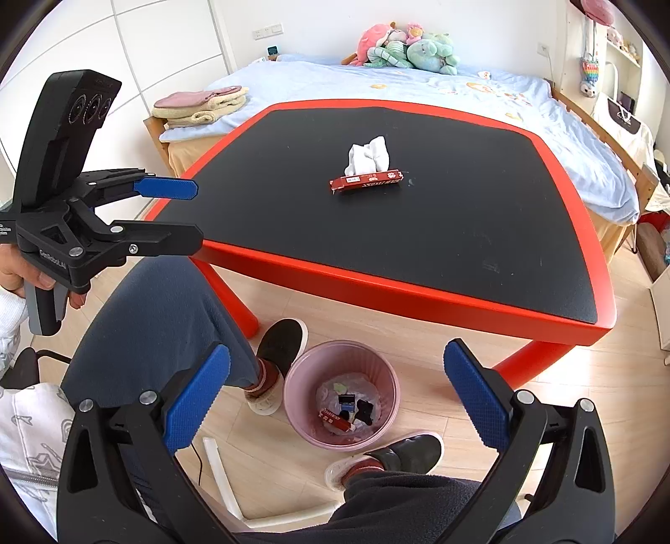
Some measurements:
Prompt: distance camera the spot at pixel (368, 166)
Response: In camera coordinates, the spot at pixel (368, 166) has a depth of 31.3 cm.

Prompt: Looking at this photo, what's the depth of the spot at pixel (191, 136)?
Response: The distance between the lens and the spot at pixel (191, 136) is 78.8 cm.

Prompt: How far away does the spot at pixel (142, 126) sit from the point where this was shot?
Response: The estimated depth of the spot at pixel (142, 126) from the camera is 104.2 cm.

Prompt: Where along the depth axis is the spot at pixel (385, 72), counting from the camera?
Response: The spot at pixel (385, 72) appears at a camera distance of 98.4 cm.

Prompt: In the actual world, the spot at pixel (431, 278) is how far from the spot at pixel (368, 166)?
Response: The direct distance between the spot at pixel (431, 278) and the spot at pixel (368, 166) works out to 17.2 cm.

